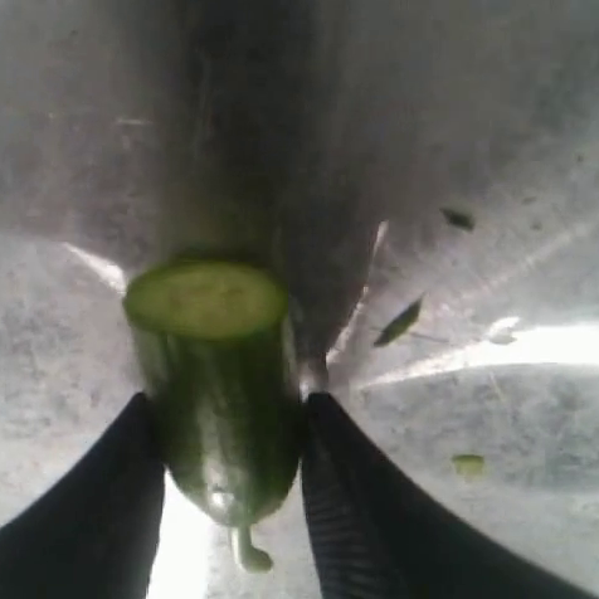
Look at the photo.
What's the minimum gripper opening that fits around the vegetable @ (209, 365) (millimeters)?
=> 23mm.
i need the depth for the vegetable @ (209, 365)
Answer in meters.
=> 0.094m.
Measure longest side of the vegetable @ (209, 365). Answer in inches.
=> 1.8in.
